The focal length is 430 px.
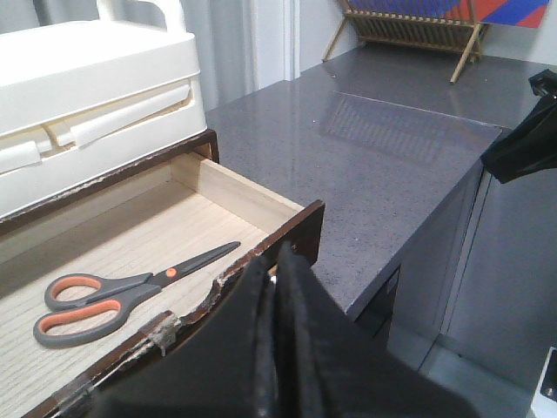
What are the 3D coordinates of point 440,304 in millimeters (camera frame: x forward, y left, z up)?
(1278, -481, -341)

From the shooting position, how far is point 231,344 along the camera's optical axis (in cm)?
7.3

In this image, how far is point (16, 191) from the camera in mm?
349

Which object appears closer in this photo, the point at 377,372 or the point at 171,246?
the point at 377,372

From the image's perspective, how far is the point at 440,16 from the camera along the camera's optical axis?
123.2 cm

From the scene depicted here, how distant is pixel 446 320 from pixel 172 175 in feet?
3.692

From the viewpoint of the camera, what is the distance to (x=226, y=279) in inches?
13.11

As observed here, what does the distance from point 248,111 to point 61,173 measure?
73.8cm

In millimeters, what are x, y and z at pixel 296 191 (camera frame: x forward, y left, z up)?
(760, -30, -3)

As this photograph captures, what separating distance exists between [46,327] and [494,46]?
4.933ft

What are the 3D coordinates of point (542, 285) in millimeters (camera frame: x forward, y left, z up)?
(1101, -674, -244)

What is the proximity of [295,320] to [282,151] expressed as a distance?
0.813 meters

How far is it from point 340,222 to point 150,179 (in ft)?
0.994

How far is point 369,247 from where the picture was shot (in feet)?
2.049

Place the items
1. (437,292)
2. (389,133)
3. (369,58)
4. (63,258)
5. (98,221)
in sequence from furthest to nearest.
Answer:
(369,58), (437,292), (389,133), (98,221), (63,258)

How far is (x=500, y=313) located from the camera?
122.1cm

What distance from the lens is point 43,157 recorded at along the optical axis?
1.183 ft

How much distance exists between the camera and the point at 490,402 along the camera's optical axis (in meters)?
1.329

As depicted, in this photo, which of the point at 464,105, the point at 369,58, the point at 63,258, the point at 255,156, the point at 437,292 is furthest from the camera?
the point at 369,58

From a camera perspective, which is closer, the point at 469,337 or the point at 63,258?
the point at 63,258

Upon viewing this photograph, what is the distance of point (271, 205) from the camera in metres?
0.452

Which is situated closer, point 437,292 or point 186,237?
point 186,237

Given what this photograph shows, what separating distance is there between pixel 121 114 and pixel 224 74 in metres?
0.706
